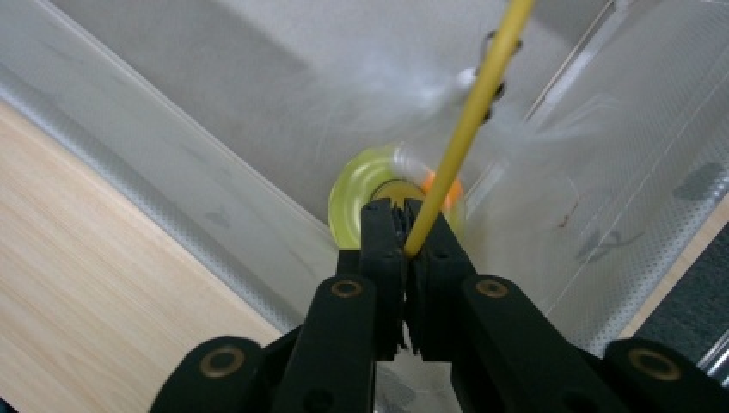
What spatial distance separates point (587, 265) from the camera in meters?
0.115

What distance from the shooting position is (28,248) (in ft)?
1.012

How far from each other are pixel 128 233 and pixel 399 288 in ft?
0.973

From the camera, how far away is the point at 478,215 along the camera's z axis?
271 millimetres

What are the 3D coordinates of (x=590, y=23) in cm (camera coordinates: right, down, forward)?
(16.6, -13.4, 27.2)

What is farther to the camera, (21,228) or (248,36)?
(21,228)

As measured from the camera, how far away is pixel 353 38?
0.282m

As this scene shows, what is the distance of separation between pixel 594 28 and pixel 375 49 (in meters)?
0.160

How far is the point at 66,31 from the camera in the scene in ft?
0.966

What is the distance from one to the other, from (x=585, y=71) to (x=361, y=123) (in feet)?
0.539

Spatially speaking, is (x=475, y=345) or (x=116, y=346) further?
(x=116, y=346)

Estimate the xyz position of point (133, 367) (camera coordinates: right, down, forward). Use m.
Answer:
(-0.189, 0.133, 0.305)

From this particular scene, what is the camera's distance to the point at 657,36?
184 millimetres

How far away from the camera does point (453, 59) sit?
27.8 cm

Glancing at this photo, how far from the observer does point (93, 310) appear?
0.306m

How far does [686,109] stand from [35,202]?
1.383ft

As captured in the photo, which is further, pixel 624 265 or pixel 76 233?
pixel 76 233

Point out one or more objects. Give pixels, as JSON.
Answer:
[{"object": "yellow-green round disc", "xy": [358, 195]}, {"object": "thin yellow cord", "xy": [468, 129]}]
